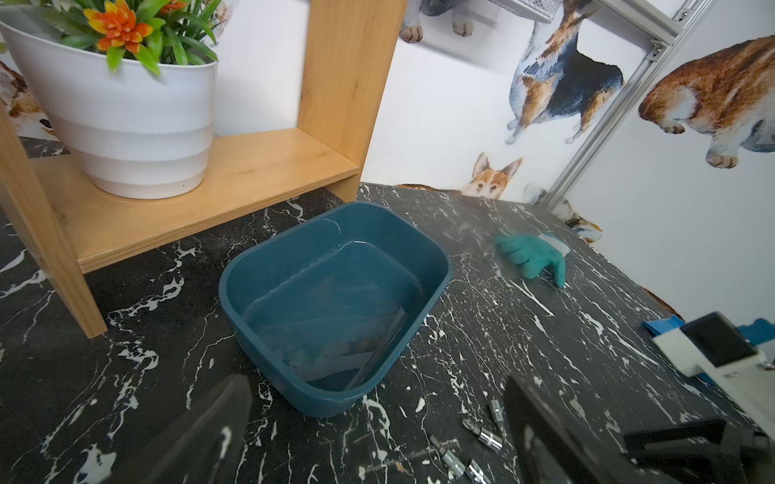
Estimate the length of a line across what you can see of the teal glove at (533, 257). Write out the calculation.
True size ≈ 12.9 cm
Edge pixels: (498, 248), (565, 266)
Apparent size = √((565 - 498)² + (266 - 248)²) = 69 px
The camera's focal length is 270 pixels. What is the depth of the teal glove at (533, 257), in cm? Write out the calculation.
Depth = focal length · true size / apparent size = 270 · 12.9 / 69 = 50.5 cm
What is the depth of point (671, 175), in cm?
60.6
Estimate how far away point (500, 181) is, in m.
0.73
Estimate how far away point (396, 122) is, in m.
0.55
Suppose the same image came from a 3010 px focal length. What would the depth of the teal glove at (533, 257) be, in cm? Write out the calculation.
Depth = focal length · true size / apparent size = 3010 · 12.9 / 69 = 562.7 cm
